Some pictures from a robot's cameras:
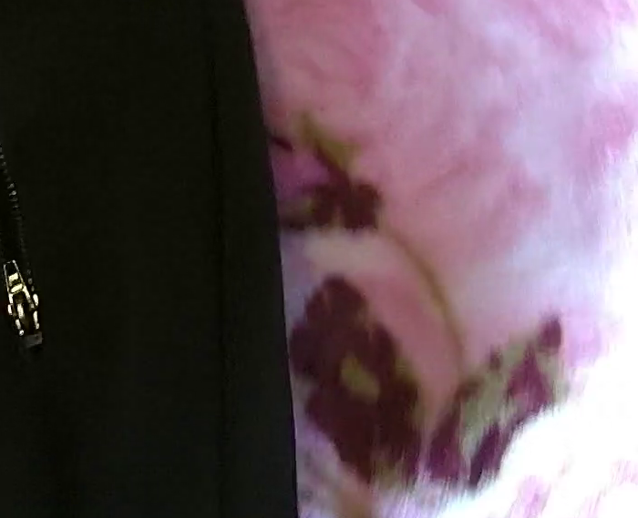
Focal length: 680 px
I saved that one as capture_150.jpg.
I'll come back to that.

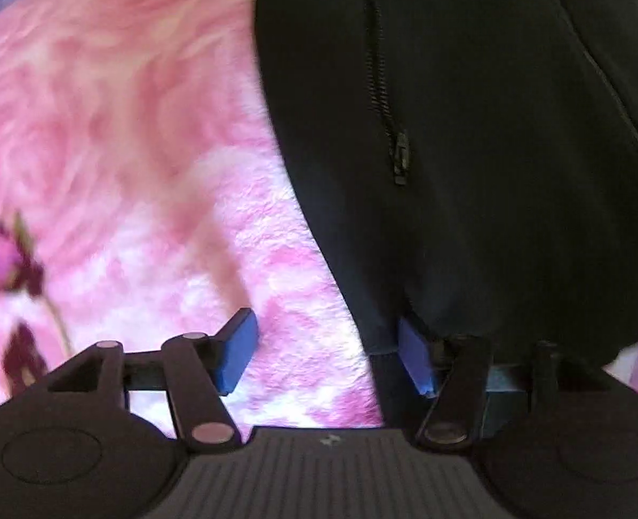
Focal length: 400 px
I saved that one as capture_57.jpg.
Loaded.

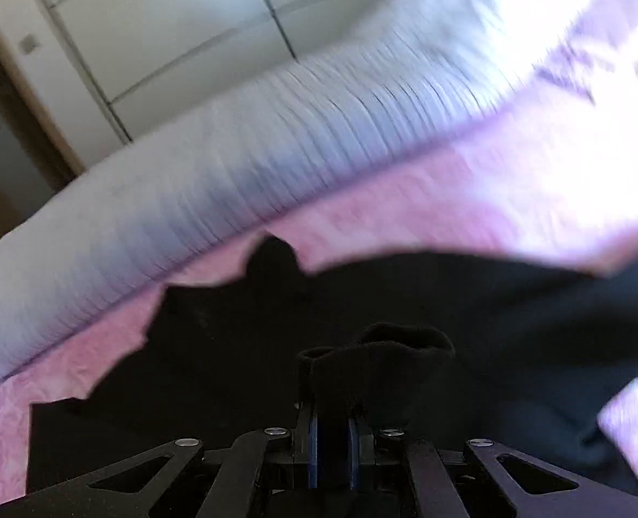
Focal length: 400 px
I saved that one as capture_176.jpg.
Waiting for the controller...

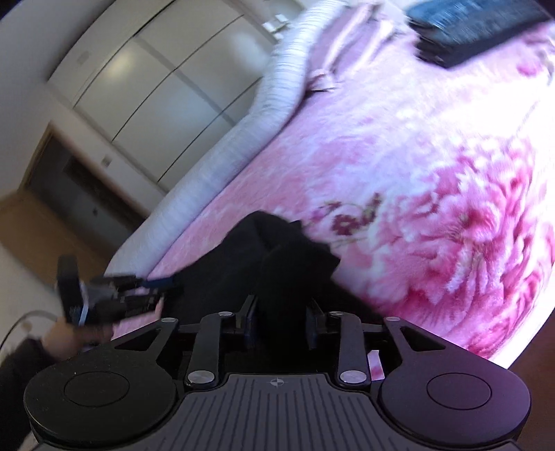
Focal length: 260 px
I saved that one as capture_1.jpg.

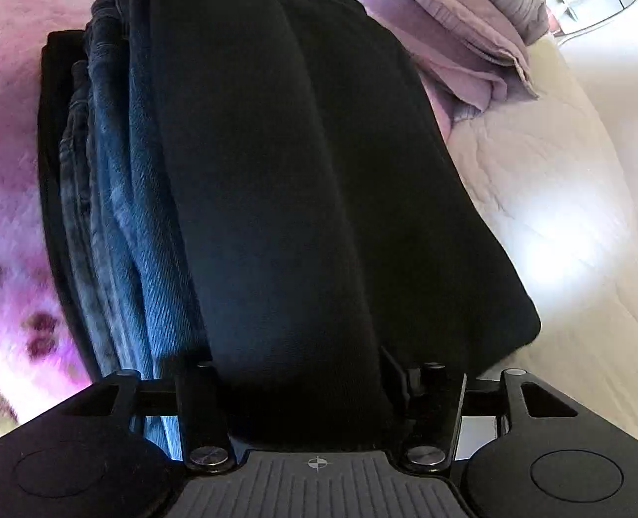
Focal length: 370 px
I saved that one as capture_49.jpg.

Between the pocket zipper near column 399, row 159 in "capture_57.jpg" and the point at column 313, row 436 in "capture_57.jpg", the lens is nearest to the point at column 313, row 436 in "capture_57.jpg".
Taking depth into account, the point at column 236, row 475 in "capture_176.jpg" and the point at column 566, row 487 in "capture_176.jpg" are 67 mm apart.
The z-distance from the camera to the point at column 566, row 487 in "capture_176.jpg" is 60 mm.
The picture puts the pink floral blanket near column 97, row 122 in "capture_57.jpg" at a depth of 156 mm.
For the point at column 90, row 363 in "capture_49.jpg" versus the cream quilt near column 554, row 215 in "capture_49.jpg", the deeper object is the cream quilt near column 554, row 215 in "capture_49.jpg".
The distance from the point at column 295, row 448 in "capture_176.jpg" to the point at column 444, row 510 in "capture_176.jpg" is 45 mm.
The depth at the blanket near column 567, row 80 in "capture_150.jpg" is 180 mm.
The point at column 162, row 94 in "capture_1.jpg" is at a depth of 1712 mm.
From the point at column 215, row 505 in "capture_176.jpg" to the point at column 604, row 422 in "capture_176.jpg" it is 263 mm.
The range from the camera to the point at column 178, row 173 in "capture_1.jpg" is 1987 mm.
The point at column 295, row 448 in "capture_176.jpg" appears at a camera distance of 92 mm.
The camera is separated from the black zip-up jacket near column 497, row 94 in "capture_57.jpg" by 160 mm.
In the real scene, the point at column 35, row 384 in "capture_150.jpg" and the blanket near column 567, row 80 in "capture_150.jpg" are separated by 164 mm, point to point.
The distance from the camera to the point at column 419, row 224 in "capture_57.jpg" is 161 mm.
